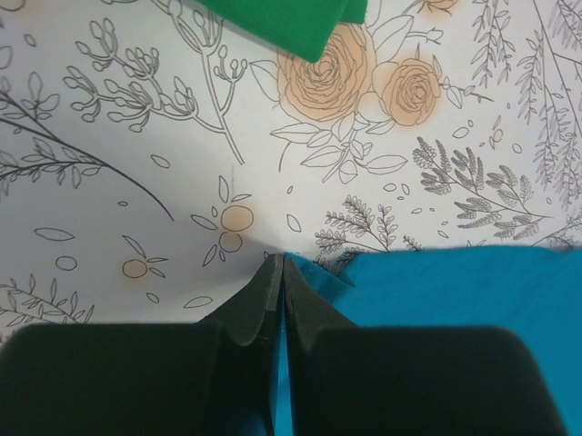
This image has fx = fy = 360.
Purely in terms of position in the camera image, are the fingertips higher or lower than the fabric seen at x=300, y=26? lower
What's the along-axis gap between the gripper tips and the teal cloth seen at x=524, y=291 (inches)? 1 in
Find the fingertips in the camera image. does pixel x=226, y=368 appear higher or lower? lower
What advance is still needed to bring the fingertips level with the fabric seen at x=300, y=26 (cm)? 3 cm
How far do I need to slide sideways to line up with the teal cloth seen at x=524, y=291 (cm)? right 15 cm
